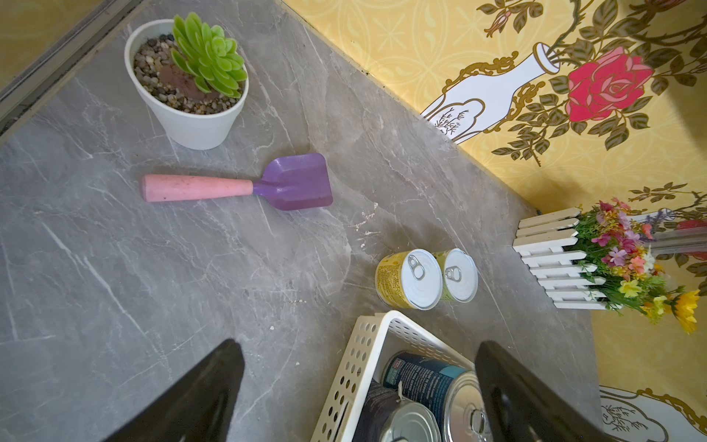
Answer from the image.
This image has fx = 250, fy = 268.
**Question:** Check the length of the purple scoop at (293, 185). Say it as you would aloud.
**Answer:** ninety-eight millimetres

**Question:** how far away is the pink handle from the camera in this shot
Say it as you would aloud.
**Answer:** two hundred thirty-seven millimetres

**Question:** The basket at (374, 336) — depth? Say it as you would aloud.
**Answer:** two hundred sixty-three millimetres

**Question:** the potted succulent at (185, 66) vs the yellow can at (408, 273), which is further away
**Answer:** the yellow can

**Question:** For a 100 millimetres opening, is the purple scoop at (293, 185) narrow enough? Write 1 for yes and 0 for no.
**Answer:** 1

